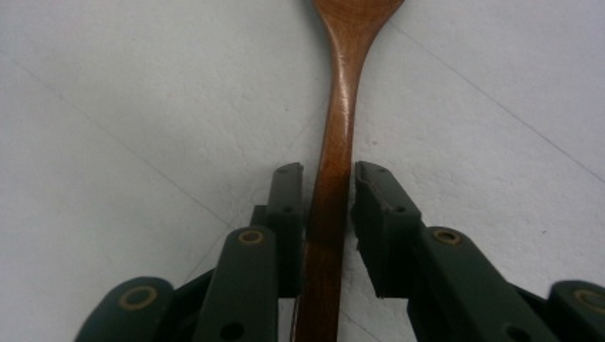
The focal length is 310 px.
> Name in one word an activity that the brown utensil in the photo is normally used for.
Eating
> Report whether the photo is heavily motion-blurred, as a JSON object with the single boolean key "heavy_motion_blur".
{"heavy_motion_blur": false}
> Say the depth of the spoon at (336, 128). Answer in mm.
90
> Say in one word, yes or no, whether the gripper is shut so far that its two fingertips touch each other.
No
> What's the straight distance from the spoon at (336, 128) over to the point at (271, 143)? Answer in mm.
29
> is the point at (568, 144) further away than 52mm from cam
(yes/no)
Yes
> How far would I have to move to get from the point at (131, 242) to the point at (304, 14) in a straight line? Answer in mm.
102
